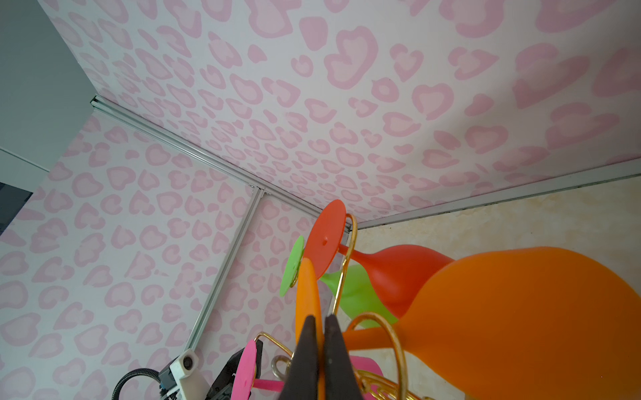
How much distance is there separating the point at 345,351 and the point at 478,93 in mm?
363

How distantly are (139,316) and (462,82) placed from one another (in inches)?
37.03

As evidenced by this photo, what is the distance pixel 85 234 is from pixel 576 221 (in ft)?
3.604

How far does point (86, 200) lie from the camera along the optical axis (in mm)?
666

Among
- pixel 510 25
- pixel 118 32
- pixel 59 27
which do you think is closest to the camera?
pixel 510 25

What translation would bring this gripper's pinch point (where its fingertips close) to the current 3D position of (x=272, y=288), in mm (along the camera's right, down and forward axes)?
(-167, 252, 734)

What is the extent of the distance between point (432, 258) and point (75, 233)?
915mm

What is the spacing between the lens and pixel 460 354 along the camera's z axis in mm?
107

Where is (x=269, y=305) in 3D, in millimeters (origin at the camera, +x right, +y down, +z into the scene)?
(-176, 355, 814)

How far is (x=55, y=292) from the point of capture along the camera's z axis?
607mm

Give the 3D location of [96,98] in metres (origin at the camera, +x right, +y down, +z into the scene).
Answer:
(-0.680, -0.296, 0.686)

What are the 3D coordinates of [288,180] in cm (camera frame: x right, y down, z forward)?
(-10.6, -6.7, 79.0)

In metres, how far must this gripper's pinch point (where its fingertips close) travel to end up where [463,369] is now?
0.076

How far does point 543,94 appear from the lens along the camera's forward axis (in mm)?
279

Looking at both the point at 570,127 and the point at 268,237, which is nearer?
the point at 570,127

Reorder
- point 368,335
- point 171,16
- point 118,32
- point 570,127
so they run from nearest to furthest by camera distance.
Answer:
point 368,335, point 570,127, point 171,16, point 118,32

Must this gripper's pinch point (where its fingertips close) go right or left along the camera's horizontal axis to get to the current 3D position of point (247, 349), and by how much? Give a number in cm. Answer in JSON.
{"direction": "left", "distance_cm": 8.4}

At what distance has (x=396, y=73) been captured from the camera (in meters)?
0.324

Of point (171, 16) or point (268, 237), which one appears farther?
point (268, 237)

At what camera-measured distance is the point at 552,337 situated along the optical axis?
0.094 meters

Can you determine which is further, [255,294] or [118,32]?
[255,294]

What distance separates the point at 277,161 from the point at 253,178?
0.195 m

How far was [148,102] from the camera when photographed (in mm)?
643

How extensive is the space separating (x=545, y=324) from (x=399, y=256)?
0.126 m

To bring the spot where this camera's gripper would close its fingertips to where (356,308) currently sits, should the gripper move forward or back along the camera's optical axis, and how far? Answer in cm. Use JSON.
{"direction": "forward", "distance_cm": 18.8}

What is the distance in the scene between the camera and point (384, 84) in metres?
0.344

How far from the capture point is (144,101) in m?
0.649
